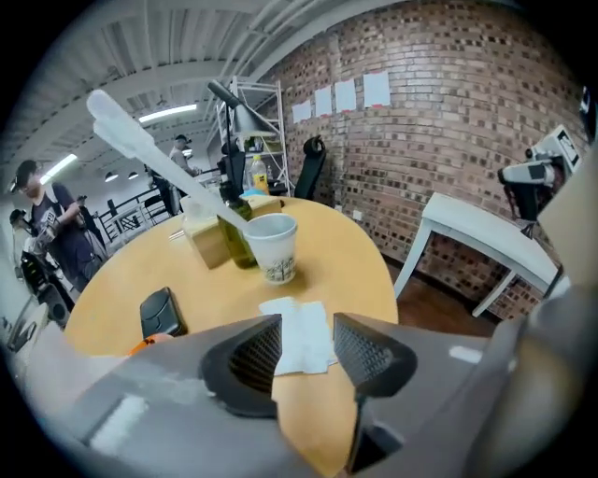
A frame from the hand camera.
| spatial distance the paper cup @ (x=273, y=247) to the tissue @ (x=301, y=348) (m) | 0.129 |
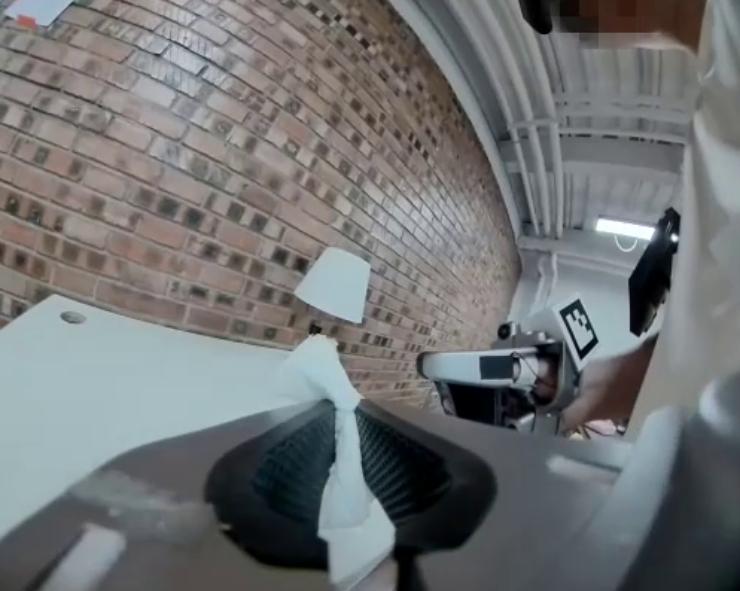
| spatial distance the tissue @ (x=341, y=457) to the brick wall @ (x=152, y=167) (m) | 0.658 |
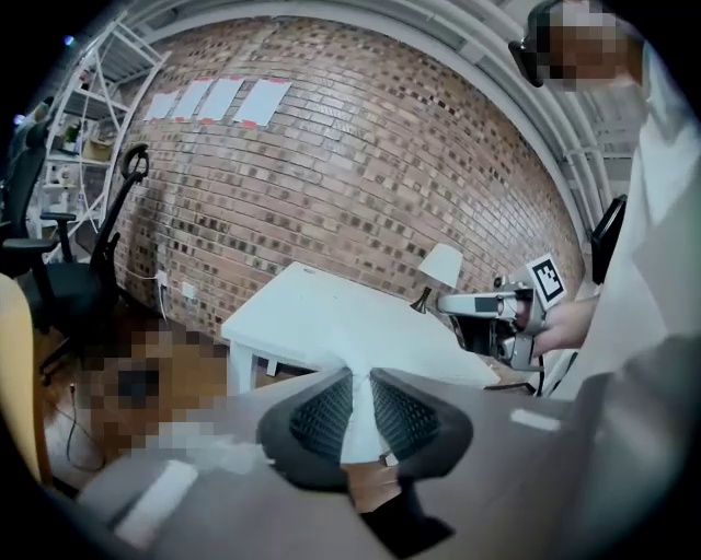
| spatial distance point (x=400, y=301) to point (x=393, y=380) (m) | 0.820 |
